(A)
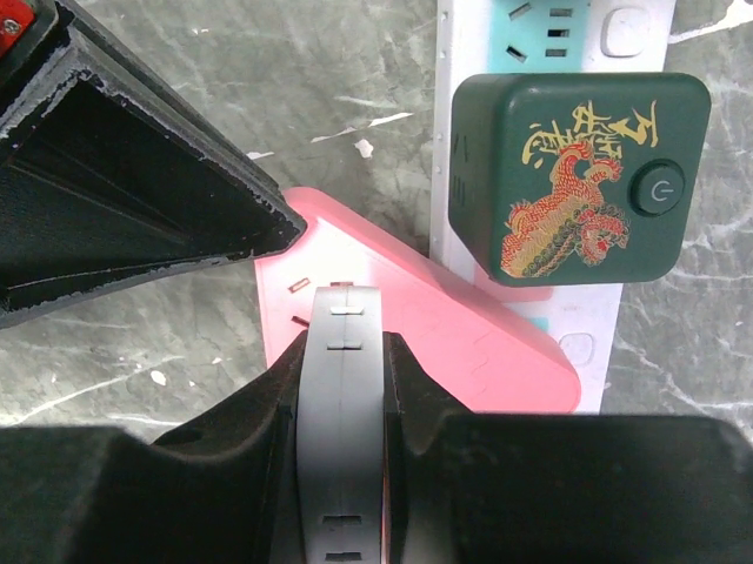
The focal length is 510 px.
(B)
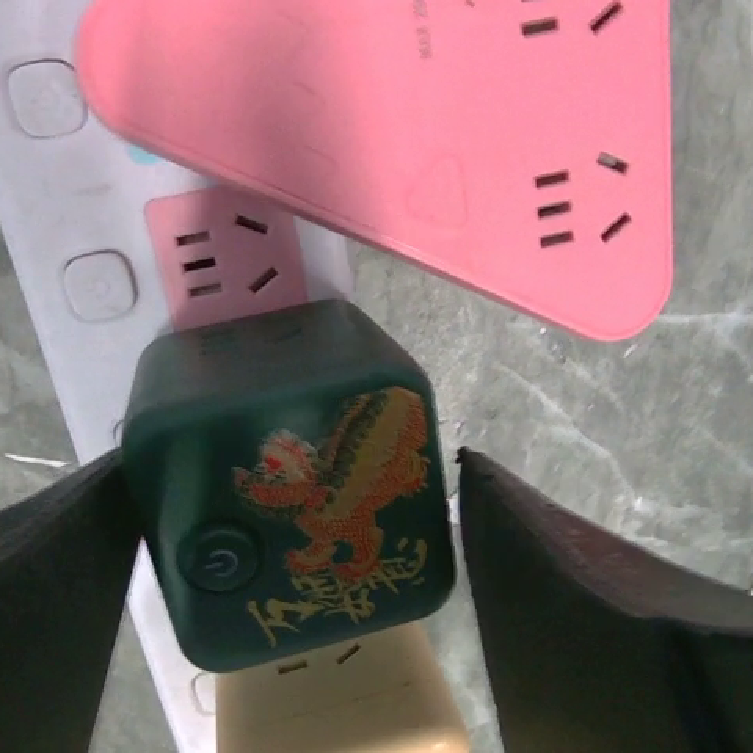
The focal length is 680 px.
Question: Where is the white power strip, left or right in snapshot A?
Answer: right

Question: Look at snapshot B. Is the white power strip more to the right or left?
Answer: left

